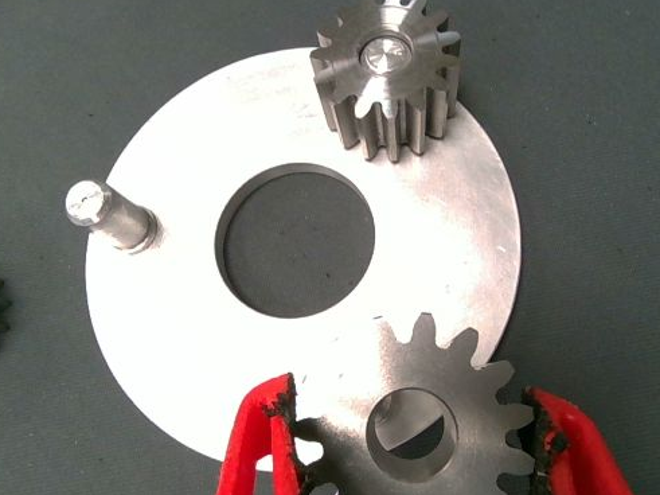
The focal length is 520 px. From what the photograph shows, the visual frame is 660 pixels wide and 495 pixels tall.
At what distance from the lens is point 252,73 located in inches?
6.91

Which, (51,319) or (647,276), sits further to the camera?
(51,319)

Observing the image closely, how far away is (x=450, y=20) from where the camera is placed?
180 millimetres

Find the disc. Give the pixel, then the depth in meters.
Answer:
(187, 346), 0.155 meters

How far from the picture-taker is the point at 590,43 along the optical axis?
170mm

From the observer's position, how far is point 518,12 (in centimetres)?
17.7

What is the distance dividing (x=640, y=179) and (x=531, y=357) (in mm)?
65

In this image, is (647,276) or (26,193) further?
(26,193)

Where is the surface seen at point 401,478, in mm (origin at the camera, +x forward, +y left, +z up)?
(81, -11, -37)

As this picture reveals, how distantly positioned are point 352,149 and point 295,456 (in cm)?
10.6

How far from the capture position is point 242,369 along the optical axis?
15.0cm

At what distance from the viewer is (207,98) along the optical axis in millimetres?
176

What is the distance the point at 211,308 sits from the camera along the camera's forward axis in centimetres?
15.7

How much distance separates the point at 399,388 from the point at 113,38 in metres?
0.175

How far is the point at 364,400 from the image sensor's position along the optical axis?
0.084 meters

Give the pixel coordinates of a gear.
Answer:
[421, 448]

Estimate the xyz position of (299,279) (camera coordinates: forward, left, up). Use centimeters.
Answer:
(16.1, 0.9, -1.0)

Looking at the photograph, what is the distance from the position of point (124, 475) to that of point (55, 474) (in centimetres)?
2.2

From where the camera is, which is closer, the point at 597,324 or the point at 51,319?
the point at 597,324
